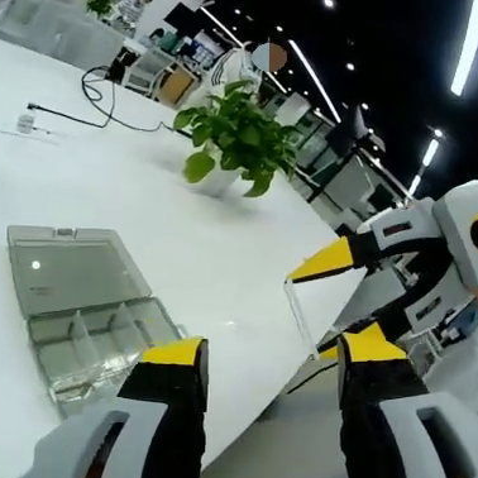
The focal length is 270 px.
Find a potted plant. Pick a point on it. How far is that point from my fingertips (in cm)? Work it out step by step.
Where the fingertips would meet: pixel (278, 346), depth ~ 11.6 cm
Potted plant: pixel (240, 140), depth ~ 65.1 cm
Forward = object depth - fingertip depth = 65.1 - 11.6 = 53.5 cm
Right of the fingertips ~ -7.9 cm
Down from the fingertips ~ -26.2 cm
Straight-line distance = sqrt(forward**2 + right**2 + down**2) = sqrt(53.5**2 + (-7.9)**2 + (-26.2)**2) = 60.1 cm
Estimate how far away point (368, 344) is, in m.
0.094
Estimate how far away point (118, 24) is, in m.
2.302
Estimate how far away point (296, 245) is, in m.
0.976
